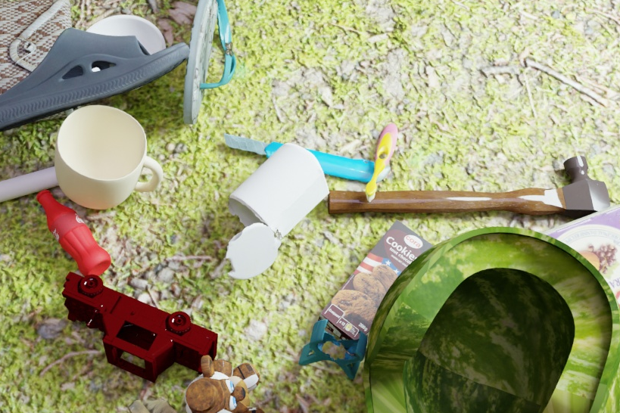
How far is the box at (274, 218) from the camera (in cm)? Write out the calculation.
Edge pixels: (319, 162), (229, 273)
Actual size ≈ 15.9 cm
Apparent size = √((319 − 229)² + (273 − 162)²) = 143 px
Focal length ≈ 690 px
Distance = focal length × actual size ÷ apparent size = 690 × 15.9 ÷ 143 = 76.7 cm
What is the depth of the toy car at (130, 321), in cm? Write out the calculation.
Edge pixels: (62, 292), (214, 356)
Actual size ≈ 17.2 cm
Apparent size = √((214 − 62)² + (356 − 292)²) = 165 px
Distance = focal length × actual size ÷ apparent size = 690 × 17.2 ÷ 165 = 71.9 cm
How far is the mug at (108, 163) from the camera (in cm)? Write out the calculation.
Edge pixels: (54, 167), (161, 167)
Actual size ≈ 12.1 cm
Apparent size = 161 − 54 = 107 px
Distance = focal length × actual size ÷ apparent size = 690 × 12.1 ÷ 107 = 78.0 cm
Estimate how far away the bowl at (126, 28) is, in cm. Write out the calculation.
Edge pixels: (95, 21), (166, 47)
Actual size ≈ 9.4 cm
Apparent size = √((166 − 95)² + (47 − 21)²) = 76 px
Distance = focal length × actual size ÷ apparent size = 690 × 9.4 ÷ 76 = 85.3 cm
